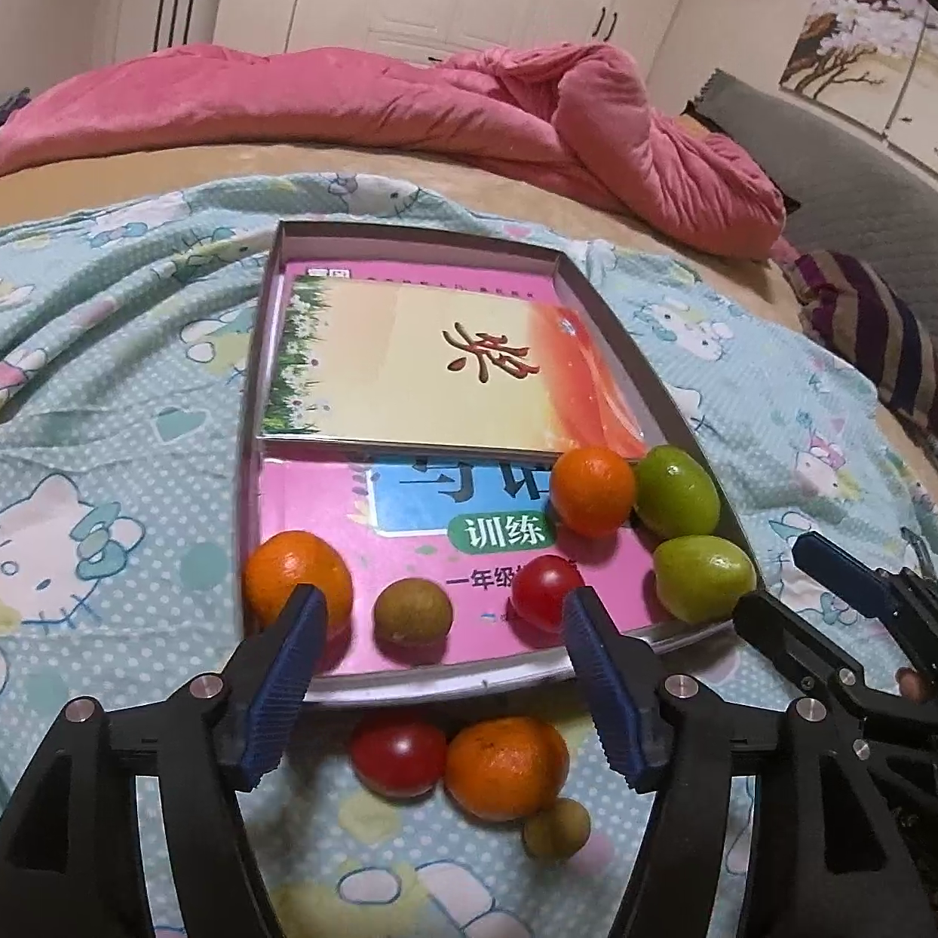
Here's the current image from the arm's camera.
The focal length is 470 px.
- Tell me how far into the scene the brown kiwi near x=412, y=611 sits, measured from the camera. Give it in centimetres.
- Roughly 15.0 cm from the viewpoint.
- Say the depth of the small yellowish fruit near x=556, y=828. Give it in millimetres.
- Close to 118 mm.
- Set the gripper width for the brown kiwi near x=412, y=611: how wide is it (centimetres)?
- I'd say 2.7 cm.
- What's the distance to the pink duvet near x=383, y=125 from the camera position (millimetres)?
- Depth: 514 mm.
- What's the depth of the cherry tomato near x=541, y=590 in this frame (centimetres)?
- About 16.6 cm from the camera.
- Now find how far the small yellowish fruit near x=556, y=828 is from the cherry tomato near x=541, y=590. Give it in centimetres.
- Best guess: 8.8 cm.
